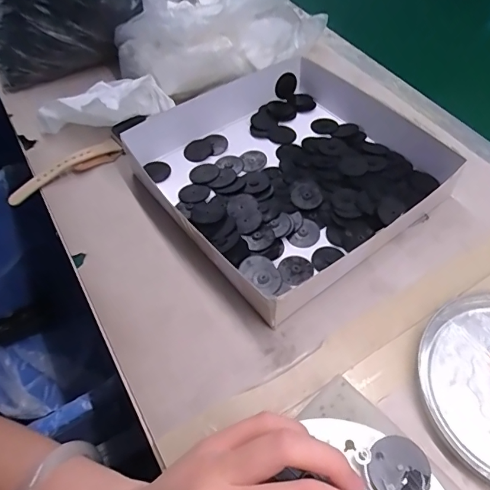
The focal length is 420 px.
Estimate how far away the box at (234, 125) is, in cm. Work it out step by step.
Edge pixels: (224, 277), (426, 131)
Physical size ≈ 21.5 cm
Size in the image = √((426 - 224)² + (277 - 131)²) = 249 px
Distance from the camera = focal length · physical size / size in the image = 420 · 21.5 / 249 = 36.3 cm
